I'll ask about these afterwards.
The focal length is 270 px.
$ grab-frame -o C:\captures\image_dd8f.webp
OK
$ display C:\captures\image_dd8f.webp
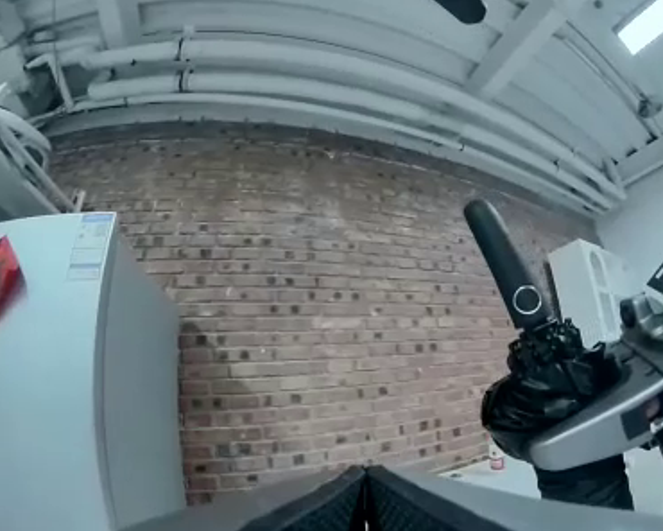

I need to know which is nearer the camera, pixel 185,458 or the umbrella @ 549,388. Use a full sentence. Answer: When pixel 185,458 and the umbrella @ 549,388 are compared by distance to the camera, the closer is the umbrella @ 549,388.
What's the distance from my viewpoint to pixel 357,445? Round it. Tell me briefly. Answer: The depth at pixel 357,445 is 92 centimetres.
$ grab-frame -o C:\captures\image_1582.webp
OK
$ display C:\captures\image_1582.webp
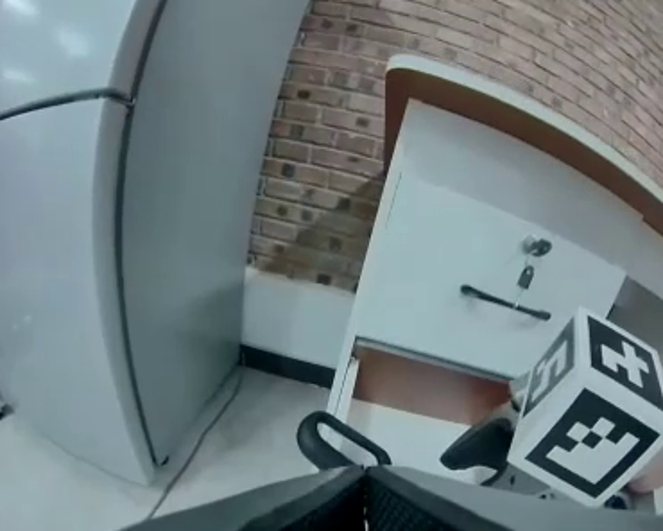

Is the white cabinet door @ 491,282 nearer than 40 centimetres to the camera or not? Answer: yes
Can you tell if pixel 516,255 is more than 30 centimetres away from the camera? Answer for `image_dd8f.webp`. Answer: no
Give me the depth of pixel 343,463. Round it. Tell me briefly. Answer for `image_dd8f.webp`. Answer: Pixel 343,463 has a depth from the camera of 88 centimetres.
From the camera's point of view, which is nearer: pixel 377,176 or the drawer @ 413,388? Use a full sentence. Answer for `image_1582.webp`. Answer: Of the two, pixel 377,176 and the drawer @ 413,388, the one nearest the camera is the drawer @ 413,388.
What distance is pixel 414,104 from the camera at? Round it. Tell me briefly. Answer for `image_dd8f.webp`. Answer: Pixel 414,104 appears at a camera distance of 141 centimetres.
